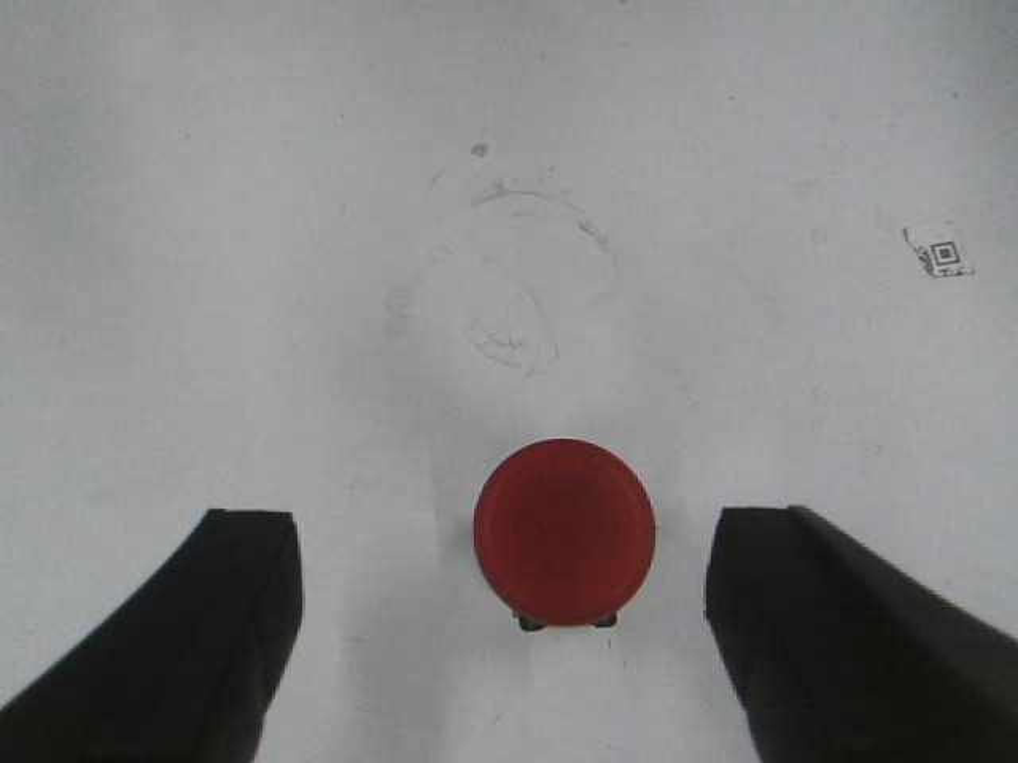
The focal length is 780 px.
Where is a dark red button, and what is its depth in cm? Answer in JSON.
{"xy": [563, 520], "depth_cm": 17.2}
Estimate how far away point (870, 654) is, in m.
0.085
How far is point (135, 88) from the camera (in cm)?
29.1
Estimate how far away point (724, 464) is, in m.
0.253
